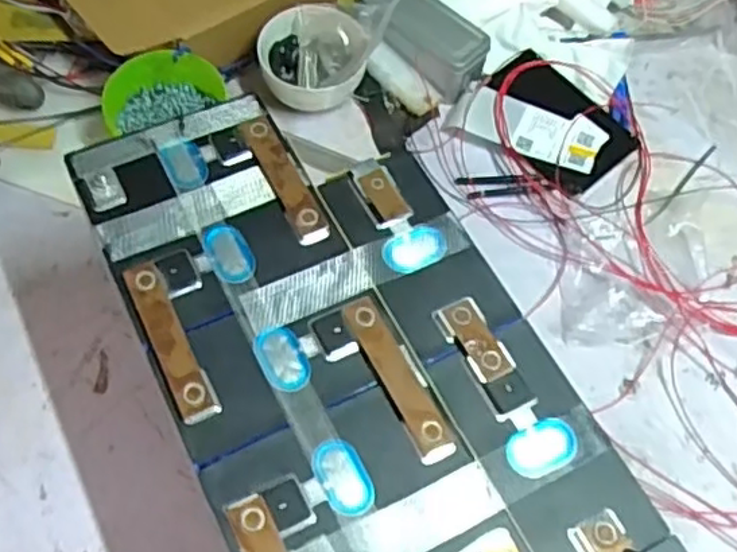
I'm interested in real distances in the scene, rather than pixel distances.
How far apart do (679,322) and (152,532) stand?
494 millimetres

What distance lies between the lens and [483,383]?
474mm

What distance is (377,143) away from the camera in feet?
2.691

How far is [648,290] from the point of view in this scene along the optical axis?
2.455 ft

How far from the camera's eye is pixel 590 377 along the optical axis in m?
0.704

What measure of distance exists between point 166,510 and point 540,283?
398 millimetres

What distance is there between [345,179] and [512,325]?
149mm

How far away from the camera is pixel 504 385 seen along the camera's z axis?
475 mm

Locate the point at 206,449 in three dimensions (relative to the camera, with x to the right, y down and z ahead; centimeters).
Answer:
(-9.3, 9.9, 43.7)

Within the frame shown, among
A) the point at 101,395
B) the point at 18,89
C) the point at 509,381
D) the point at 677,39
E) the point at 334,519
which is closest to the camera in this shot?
the point at 334,519

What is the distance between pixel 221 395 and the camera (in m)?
0.451

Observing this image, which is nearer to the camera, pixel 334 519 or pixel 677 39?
pixel 334 519

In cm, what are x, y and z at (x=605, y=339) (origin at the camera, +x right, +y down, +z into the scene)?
(21.6, 5.8, 72.4)

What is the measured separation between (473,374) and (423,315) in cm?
4.8

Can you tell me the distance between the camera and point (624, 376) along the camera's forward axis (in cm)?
70.9

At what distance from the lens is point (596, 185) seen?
80.1 cm

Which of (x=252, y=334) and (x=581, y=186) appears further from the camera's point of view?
(x=581, y=186)

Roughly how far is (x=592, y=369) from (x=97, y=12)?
56.7 cm

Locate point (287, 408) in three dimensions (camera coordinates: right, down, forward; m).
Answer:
(-0.048, 0.078, 0.453)

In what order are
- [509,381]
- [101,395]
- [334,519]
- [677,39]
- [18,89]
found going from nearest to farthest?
[334,519] < [509,381] < [101,395] < [18,89] < [677,39]

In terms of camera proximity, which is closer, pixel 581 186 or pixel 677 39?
pixel 581 186

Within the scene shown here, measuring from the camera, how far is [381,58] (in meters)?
0.815
